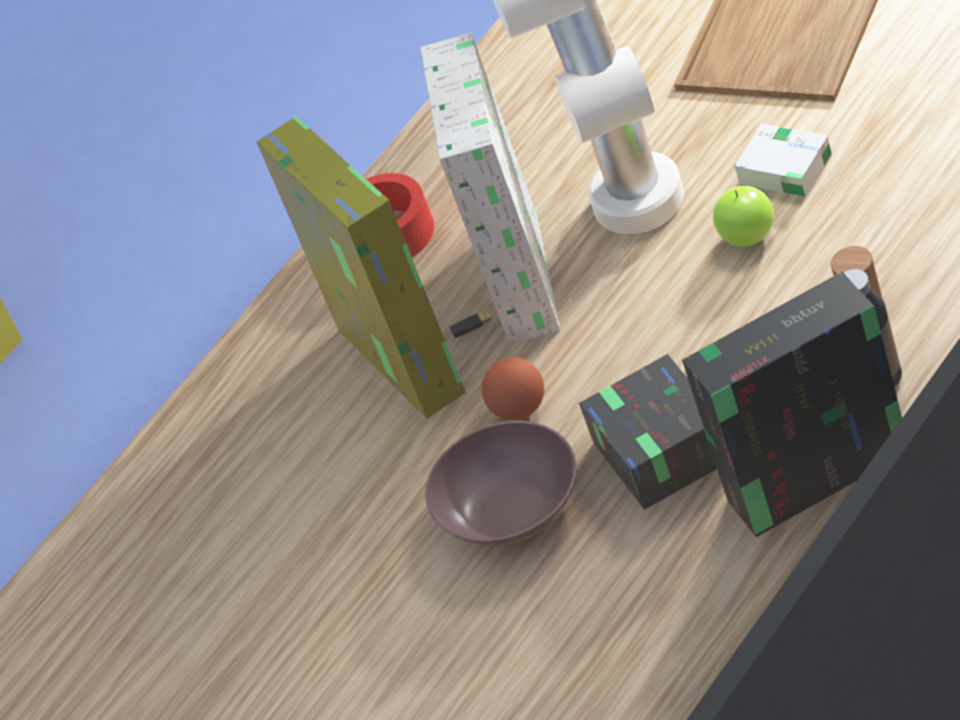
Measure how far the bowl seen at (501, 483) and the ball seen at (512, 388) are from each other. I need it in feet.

About 0.3 feet.

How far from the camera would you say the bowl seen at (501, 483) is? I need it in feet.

About 10.6 feet.

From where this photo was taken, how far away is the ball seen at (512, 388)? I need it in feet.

About 10.7 feet.

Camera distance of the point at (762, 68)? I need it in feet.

About 11.7 feet.

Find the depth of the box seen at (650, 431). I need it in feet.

About 10.3 feet.

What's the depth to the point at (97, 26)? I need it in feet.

About 17.0 feet.

